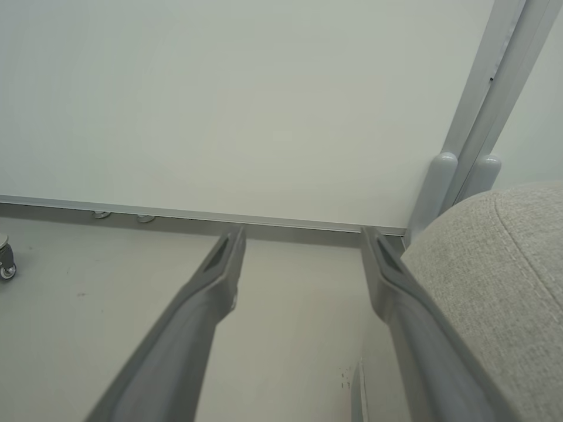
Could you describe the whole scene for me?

Two dark gripper fingers reach into view above a smooth, pale grey floor. A large plain white panel fills the background, with pale vertical posts towards the right. A rounded piece covered in light grey fabric sits in the lower right, and part of a caster wheel shows at the left edge.

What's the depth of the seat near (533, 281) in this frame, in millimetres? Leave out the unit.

128

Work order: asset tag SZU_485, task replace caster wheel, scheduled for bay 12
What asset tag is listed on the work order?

The asset tag listed is SZU_485.

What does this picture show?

It shows a gripper's two fingers in front of a white panel and a pale floor, with a rounded, grey fabric-covered object on the right.

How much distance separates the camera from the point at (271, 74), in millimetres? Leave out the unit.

426

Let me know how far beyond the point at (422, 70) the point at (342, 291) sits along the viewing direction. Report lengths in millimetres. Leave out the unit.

91

